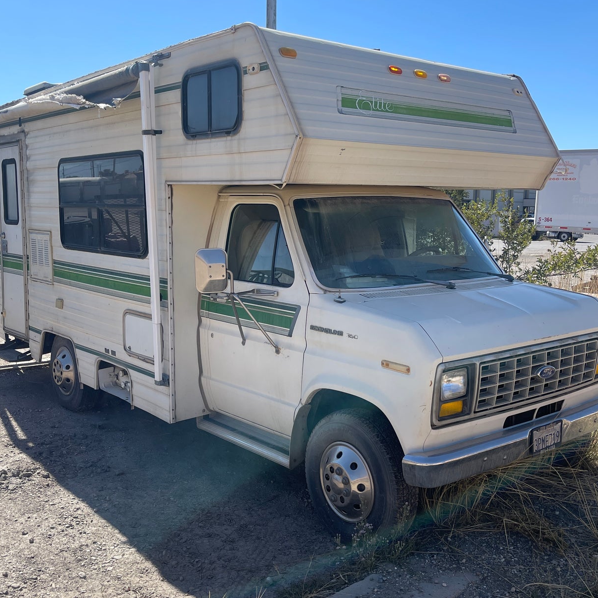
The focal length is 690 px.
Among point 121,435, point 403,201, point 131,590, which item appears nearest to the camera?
point 131,590

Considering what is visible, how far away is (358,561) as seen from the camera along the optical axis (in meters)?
3.77

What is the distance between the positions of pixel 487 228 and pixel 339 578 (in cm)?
595

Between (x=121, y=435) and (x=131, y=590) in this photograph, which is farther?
(x=121, y=435)

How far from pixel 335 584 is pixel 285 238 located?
81.0 inches

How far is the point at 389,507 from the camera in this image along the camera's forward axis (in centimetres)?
379

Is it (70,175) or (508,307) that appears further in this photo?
(70,175)

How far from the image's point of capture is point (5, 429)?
243 inches

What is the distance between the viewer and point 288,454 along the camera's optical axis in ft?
14.6

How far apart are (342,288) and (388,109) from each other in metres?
1.21

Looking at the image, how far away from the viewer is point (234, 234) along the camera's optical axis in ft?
16.0

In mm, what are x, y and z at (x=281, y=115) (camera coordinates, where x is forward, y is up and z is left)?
(3942, 1064, 102)

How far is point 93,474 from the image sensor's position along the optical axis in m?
5.27

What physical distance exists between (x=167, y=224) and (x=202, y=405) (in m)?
1.42

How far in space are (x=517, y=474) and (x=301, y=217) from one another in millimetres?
2126

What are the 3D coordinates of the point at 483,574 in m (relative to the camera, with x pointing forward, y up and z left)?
(3.71, -1.47, -0.99)

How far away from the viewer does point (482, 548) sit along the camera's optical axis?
13.0 ft

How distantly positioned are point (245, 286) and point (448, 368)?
1.70m

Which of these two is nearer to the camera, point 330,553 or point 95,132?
point 330,553

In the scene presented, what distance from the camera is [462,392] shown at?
3666 millimetres

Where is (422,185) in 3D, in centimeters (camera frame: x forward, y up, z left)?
(470, 78, -85)

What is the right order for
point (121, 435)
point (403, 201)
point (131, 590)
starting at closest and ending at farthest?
1. point (131, 590)
2. point (403, 201)
3. point (121, 435)

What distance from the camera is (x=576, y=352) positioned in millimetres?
4253
